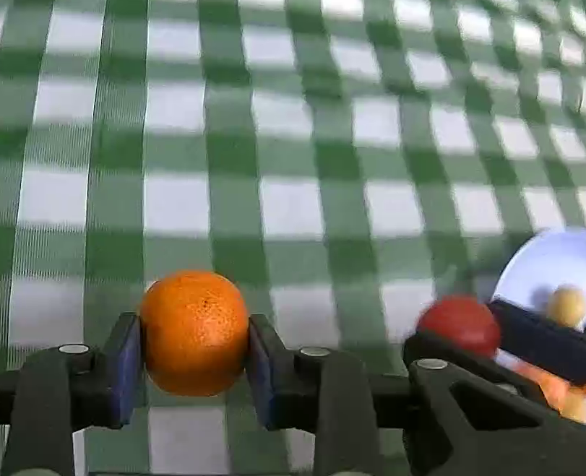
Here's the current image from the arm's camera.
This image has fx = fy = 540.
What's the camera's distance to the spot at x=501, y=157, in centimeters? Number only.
35
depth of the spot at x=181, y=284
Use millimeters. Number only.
146
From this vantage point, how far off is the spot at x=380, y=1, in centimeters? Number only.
38
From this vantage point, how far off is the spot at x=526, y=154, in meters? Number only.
0.37
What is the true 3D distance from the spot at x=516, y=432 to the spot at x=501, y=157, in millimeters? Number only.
313
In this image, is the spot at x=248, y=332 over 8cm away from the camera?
yes
